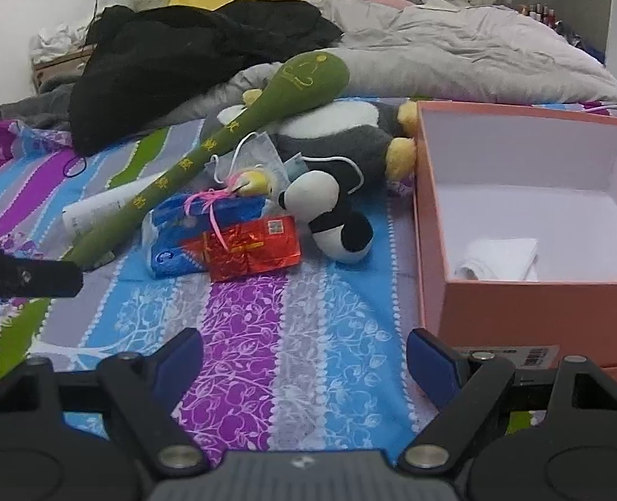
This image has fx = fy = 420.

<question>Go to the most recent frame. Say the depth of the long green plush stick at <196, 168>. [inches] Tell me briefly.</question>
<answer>Around 19.6 inches.</answer>
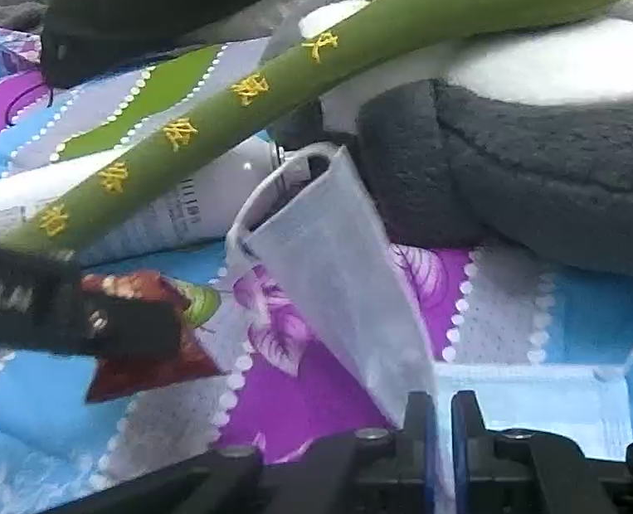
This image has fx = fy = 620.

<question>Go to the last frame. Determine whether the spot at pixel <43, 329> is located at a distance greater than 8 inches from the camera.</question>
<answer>no</answer>
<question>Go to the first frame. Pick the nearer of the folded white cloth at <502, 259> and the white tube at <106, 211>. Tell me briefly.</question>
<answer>The folded white cloth is the nearer one.</answer>
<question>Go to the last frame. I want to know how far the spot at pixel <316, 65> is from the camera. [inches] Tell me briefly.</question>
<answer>Its depth is about 10.6 inches.</answer>
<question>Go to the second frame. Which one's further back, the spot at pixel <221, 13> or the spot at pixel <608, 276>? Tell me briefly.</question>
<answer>The spot at pixel <221, 13> is more distant.</answer>
